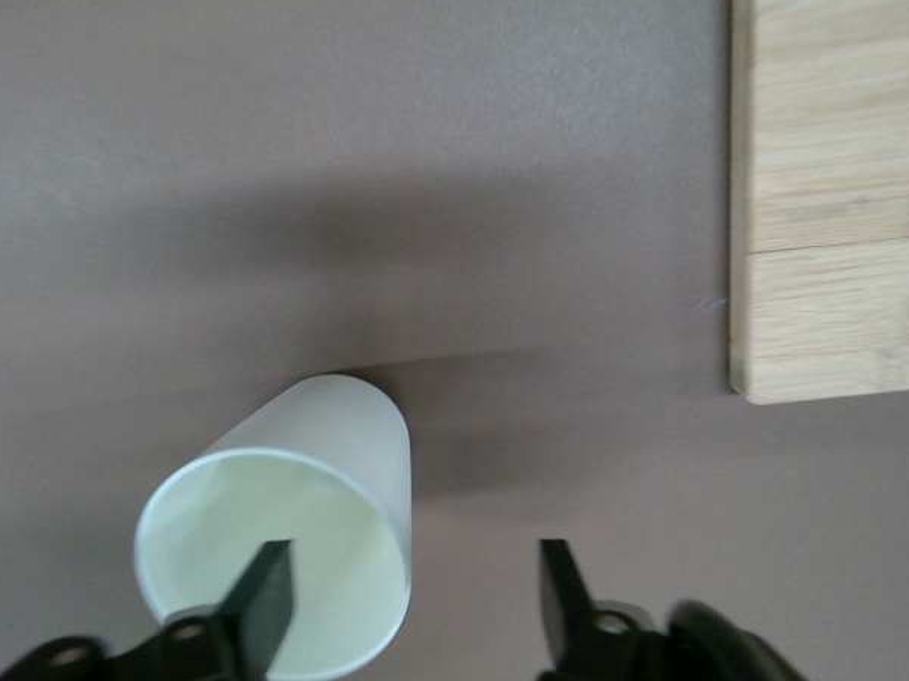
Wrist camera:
Input: pointing line of jaws within 31 mm of the cup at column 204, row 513
Yes or no?
Output: no
Input: In this wrist-cam shot, is the wooden cutting board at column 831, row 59 on the left or the right side of the fingers? Tell me briefly.
Output: I'm going with right.
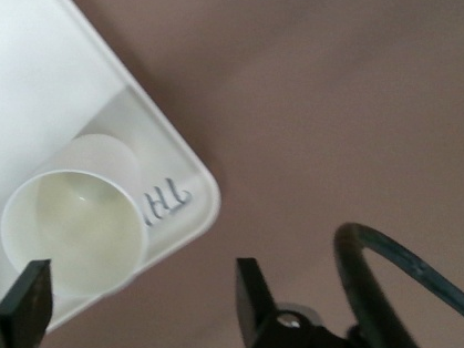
Input: In this wrist-cam shot, is the tray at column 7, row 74 on the left or the right side of the fingers? Tell me briefly.
Output: I'm going with left.
